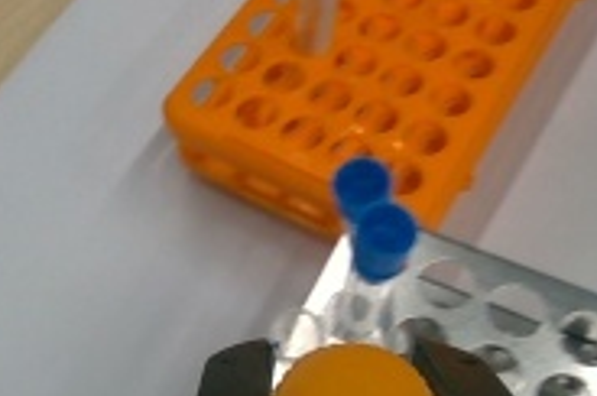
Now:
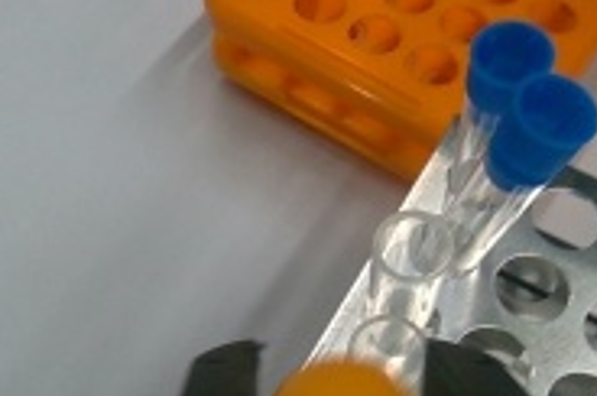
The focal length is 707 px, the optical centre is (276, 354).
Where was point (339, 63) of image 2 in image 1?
[274, 161]
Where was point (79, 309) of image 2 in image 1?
[84, 378]
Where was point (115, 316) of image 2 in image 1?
[113, 381]
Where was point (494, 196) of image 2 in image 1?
[365, 285]
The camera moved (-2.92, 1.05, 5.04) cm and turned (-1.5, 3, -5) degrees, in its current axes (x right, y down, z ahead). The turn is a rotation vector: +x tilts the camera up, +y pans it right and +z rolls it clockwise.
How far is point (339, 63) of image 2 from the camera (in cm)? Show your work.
Same point in image 1: (274, 161)
Lens distortion: small
With the camera's turn undone = (274, 161) rotated by (1.5, -3, 5) degrees = (255, 140)
Parallax in x = 255 − 339 = -84 px
Pixels from centre = 255 − 276 = -21 px
Depth = (focal length × move right − pixels from centre × move ahead) ÷ parallax = (707 × (-2.92) − (-21) × 5.04) ÷ (-84) = (-2064.44 − (-105.84)) ÷ (-84) = -1958.6 ÷ (-84) = 23.3 cm
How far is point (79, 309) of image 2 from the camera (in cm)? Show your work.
Same point in image 1: (84, 378)
Lens distortion: small
With the camera's turn undone = (84, 378) rotated by (1.5, -3, 5) degrees = (43, 341)
Parallax in x = 43 − 79 = -36 px
Pixels from centre = 43 − 276 = -233 px
Depth = (focal length × move right − pixels from centre × move ahead) ÷ parallax = (707 × (-2.92) − (-233) × 5.04) ÷ (-36) = (-2064.44 − (-1174.32)) ÷ (-36) = -890.12 ÷ (-36) = 24.7 cm
